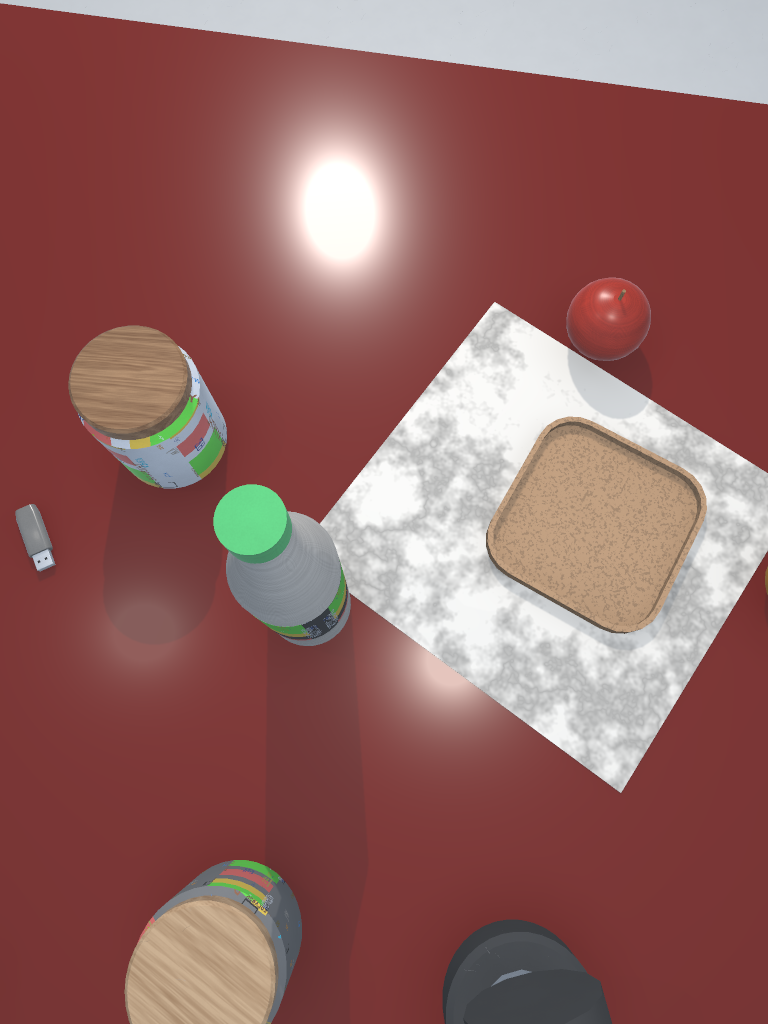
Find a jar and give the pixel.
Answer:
(217, 950)

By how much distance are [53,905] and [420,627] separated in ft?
0.981

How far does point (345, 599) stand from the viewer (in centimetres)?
45.6

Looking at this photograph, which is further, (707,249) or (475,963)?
(707,249)

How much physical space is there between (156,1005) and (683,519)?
0.447m

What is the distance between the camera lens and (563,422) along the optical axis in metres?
0.540

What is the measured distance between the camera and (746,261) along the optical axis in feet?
1.940

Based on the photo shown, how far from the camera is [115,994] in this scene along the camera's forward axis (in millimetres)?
448

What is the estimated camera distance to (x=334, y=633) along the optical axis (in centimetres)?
49.5

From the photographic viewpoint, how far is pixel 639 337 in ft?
1.727

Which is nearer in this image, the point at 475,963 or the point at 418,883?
the point at 475,963

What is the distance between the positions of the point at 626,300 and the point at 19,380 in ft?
1.536

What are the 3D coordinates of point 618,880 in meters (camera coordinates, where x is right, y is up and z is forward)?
(0.153, -0.240, 0.465)

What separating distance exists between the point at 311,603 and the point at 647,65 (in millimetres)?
1821

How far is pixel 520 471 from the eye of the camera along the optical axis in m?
0.530

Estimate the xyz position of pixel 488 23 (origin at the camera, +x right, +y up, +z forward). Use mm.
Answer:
(250, 1168, 1708)

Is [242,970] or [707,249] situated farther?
[707,249]

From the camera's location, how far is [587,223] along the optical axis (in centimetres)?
60.2
